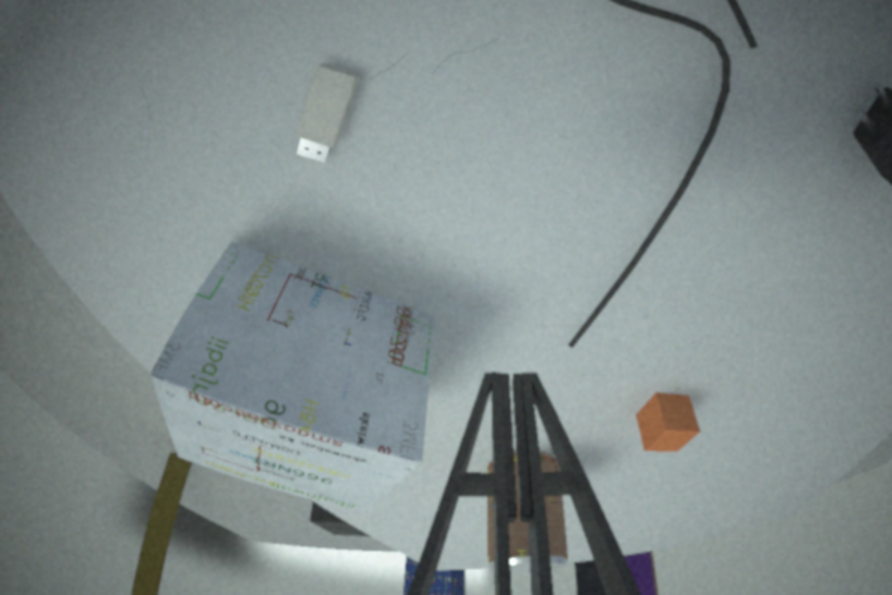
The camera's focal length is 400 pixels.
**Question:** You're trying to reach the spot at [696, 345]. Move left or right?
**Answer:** Should be right.

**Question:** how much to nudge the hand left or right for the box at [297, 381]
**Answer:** I'd say 0.090 m to the left.

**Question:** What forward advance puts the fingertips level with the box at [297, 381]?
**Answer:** Something like 0.042 m.

